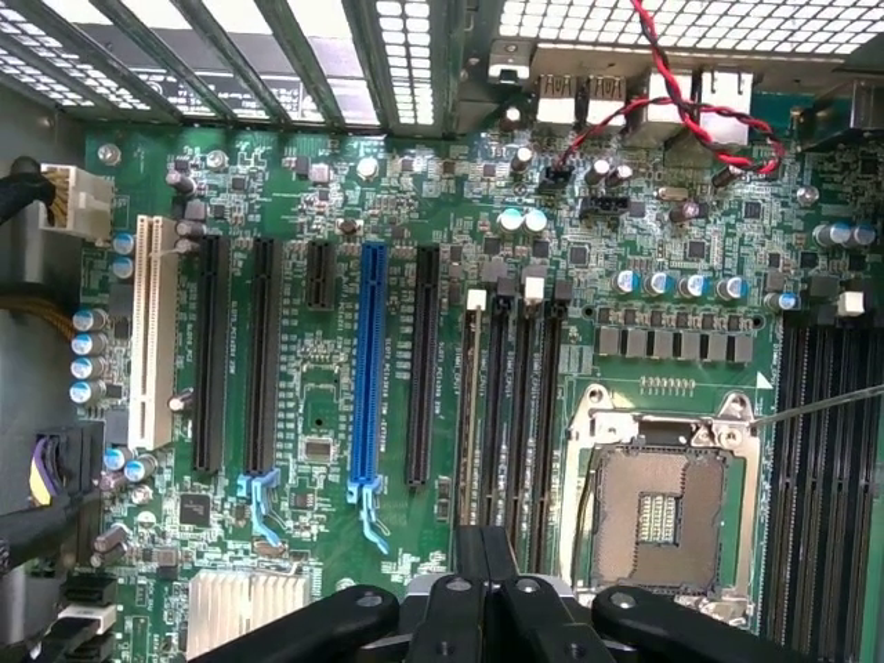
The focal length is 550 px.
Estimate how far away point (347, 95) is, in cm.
18.0
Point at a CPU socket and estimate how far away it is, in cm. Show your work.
Position in the image: (662, 515)
Edges: (563, 497), (756, 508)
Size in pixels = √((756 − 563)² + (508 − 497)²) = 193 px
Actual size ≈ 7.8 cm
Distance = focal length × actual size / size in pixels = 550 × 7.8 / 193 = 22.2 cm
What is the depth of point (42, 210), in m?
0.19
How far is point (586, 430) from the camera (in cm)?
21.4
